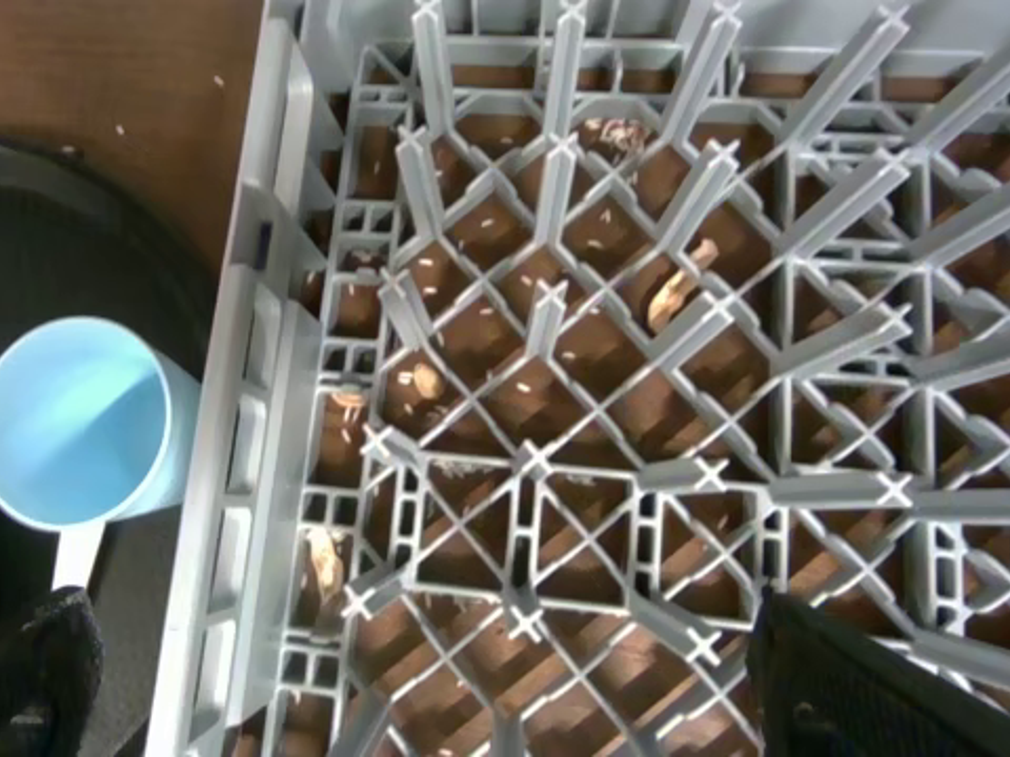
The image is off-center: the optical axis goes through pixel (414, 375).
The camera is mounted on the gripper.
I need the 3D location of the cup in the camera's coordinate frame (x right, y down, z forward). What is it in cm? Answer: (-14.2, 1.0, 29.5)
